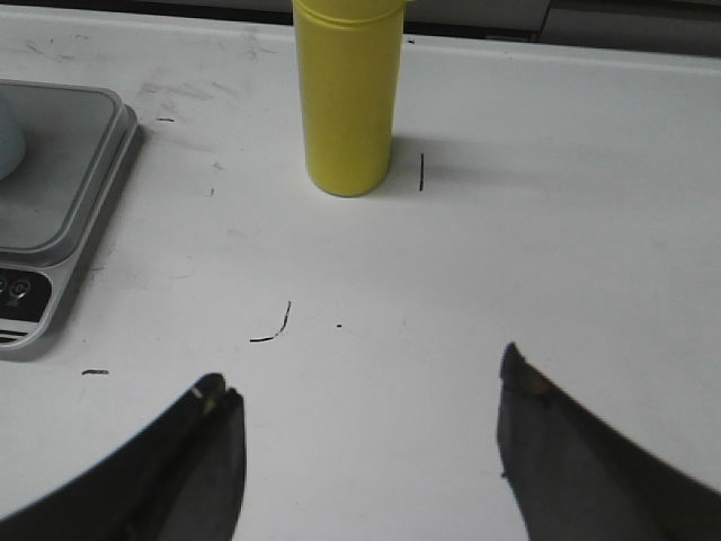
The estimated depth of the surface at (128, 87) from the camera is 46.8cm.
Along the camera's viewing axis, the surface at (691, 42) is 51.1cm out.
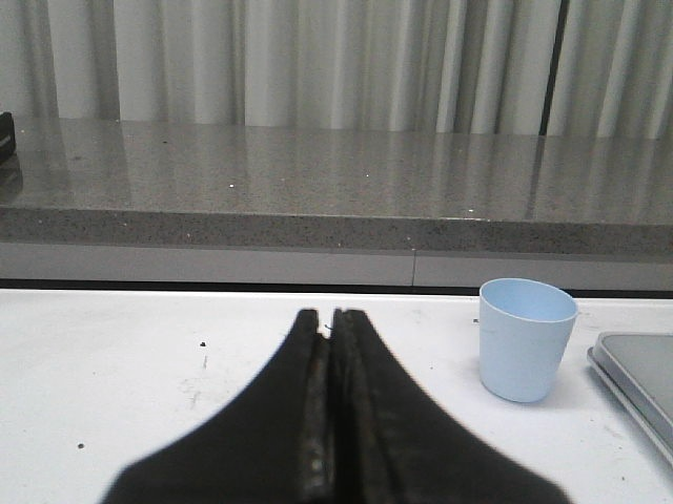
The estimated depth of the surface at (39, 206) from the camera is 56.1cm.
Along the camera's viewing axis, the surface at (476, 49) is 114.2cm out.
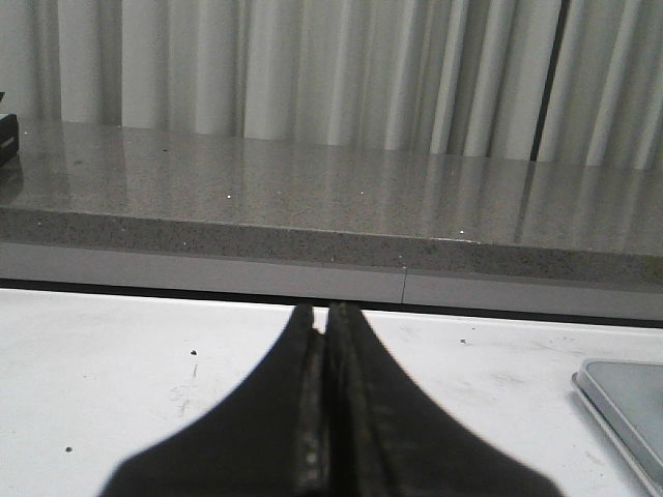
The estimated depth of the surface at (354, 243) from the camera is 57.7cm.
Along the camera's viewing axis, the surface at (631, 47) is 112.9cm out.
